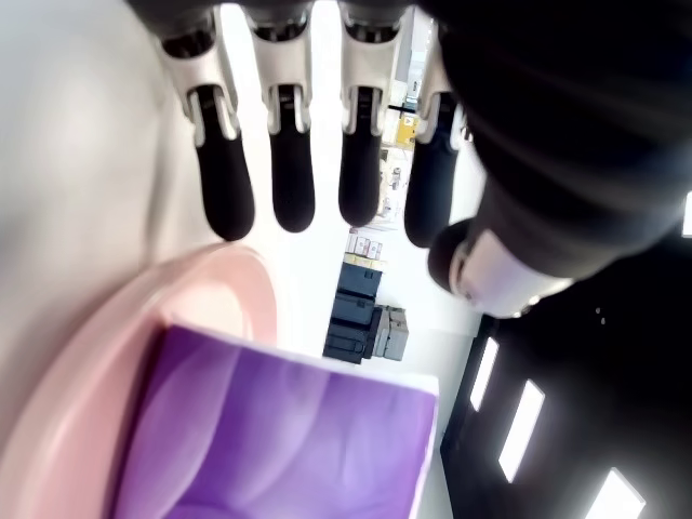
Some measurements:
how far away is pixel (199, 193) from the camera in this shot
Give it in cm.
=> 11.9
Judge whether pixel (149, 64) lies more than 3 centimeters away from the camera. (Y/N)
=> Y
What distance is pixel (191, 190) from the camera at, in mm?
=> 114
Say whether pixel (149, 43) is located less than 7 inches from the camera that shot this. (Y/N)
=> Y
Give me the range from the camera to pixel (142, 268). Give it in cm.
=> 9.3
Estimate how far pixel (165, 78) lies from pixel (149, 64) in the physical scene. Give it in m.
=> 0.009
